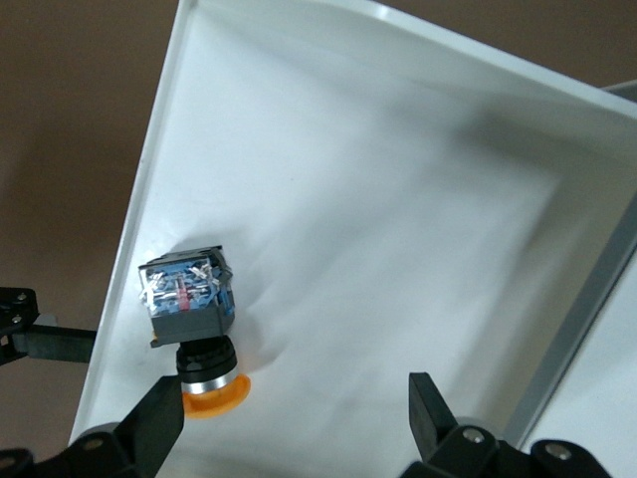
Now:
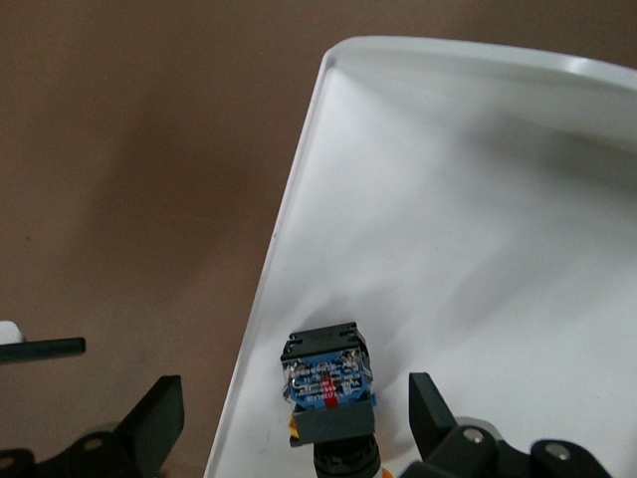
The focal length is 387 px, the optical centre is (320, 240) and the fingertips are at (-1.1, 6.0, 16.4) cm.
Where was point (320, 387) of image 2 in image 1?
[174, 294]
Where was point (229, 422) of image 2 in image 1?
[108, 335]
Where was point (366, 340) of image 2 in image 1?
[228, 260]
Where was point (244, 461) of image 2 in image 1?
[125, 371]
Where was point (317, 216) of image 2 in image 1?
[183, 147]
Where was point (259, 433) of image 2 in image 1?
[138, 346]
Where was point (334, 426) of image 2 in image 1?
[188, 328]
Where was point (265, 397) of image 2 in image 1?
[141, 311]
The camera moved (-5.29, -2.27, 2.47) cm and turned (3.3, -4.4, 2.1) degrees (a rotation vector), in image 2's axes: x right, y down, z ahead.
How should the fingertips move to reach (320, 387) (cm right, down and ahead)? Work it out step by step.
In image 1: (174, 294)
Lens distortion: small
Without the rotation = (174, 294) rotated by (-3.3, 4.4, -2.1) degrees = (208, 320)
Shift in x = 208 - 320 = -112 px
Pixels from centre = 208 - 320 = -112 px
Depth = (focal length * move right - pixels from centre * move ahead) / shift = (387 * (-5.29) - (-112) * 2.47) / (-112) = (-2047.23 - (-276.64)) / (-112) = -1770.59 / (-112) = 15.8 cm
Right of the camera = (x - centre x) * depth / focal length = (320 - 320) * 15.8 / 387 = 0.0 cm
Down from the camera = (y - centre y) * depth / focal length = (387 - 240) * 15.8 / 387 = 6.0 cm
From the fingertips = (right, down, depth) - fingertips = (0.0, 6.0, 15.8) - (-1.1, 6.0, 16.4) = (1.1, 0.0, -0.6) cm
Between the fingers? yes
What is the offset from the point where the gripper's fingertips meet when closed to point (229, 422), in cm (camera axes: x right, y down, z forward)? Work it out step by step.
In image 1: (108, 335)
Lens distortion: small
Without the rotation = (108, 335) rotated by (-3.3, 4.4, -2.1) degrees = (146, 362)
Shift in x = 146 - 229 = -83 px
Pixels from centre = 146 - 320 = -174 px
Depth = (focal length * move right - pixels from centre * move ahead) / shift = (387 * (-5.29) - (-174) * 2.47) / (-83) = (-2047.23 - (-429.78)) / (-83) = -1617.45 / (-83) = 19.5 cm
Right of the camera ≈ -4.7 cm
Down from the camera ≈ 9.3 cm
From the fingertips = (right, down, depth) - fingertips = (-4.7, 9.3, 19.5) - (-1.1, 6.0, 16.4) = (-3.6, 3.3, 3.1) cm
Between the fingers? no
